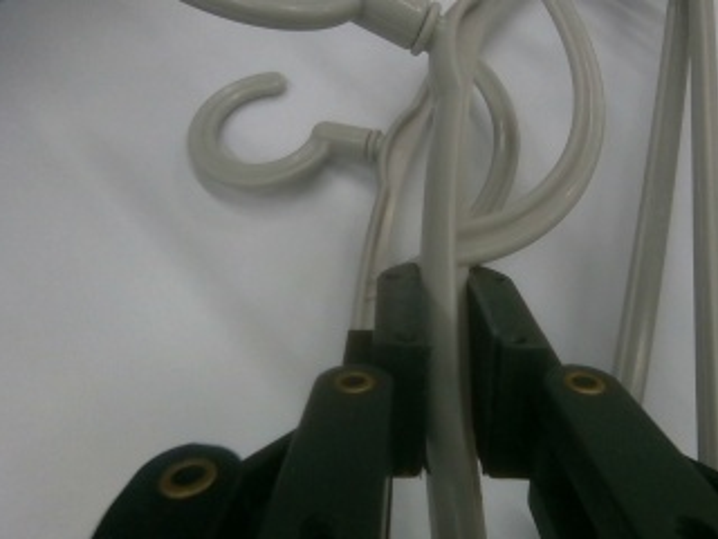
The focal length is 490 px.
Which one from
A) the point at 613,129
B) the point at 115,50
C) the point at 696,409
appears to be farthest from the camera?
the point at 115,50

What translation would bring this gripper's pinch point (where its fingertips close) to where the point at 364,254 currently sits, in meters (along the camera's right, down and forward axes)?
(-0.014, -0.012, 0.079)

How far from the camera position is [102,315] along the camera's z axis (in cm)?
18.9

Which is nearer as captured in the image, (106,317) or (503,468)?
(503,468)

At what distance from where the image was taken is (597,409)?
0.062m

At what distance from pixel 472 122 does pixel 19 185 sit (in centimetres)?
19.3

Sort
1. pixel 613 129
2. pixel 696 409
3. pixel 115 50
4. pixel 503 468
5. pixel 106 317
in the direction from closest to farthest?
1. pixel 503 468
2. pixel 696 409
3. pixel 106 317
4. pixel 613 129
5. pixel 115 50

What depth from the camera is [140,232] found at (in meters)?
0.201

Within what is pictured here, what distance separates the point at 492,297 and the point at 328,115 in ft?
0.506

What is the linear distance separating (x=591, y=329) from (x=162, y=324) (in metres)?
0.159

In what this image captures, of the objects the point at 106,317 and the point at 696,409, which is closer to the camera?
the point at 696,409

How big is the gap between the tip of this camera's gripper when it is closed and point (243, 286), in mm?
99

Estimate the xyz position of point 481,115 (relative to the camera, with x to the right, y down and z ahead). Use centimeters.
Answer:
(5.5, -6.8, 21.3)

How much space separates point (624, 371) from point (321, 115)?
0.527 ft

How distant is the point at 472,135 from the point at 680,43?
0.113 m

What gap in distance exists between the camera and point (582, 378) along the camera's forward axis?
0.069m

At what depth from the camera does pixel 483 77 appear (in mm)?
213

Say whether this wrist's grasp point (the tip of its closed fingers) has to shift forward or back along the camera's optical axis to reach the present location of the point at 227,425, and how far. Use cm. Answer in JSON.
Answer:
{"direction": "forward", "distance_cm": 6.0}

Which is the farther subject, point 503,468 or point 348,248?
point 348,248

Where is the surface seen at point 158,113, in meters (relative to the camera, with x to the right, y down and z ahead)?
(-0.088, -0.069, 0.222)

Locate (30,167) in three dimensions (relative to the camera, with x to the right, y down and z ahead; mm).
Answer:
(-138, -43, 214)

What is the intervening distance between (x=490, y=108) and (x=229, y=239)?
122 millimetres

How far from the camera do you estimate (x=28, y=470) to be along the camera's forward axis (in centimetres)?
17.0

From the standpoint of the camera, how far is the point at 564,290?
0.182m

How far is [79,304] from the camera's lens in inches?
7.51

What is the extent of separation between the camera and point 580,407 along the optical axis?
0.204ft

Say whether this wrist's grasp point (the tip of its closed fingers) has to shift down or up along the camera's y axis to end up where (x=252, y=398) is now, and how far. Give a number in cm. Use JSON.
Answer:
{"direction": "down", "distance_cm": 3.9}
